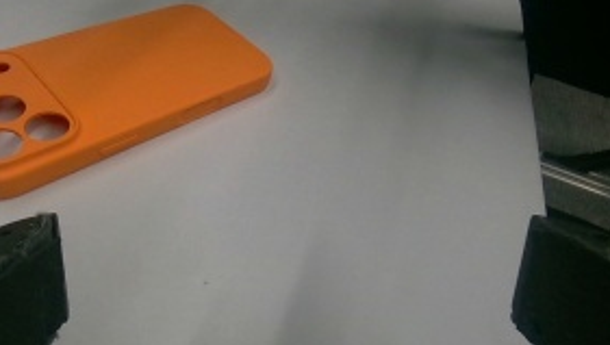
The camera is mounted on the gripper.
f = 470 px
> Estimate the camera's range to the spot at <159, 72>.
8.6 inches
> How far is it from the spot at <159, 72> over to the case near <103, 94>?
1.2 inches
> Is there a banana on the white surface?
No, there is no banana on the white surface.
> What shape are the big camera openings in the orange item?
The big camera openings are round.
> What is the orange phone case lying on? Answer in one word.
Table
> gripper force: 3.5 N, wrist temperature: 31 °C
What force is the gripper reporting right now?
It reads 3.5 N.
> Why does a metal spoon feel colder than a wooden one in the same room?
Metal conducts heat away from your hand faster than wood does.
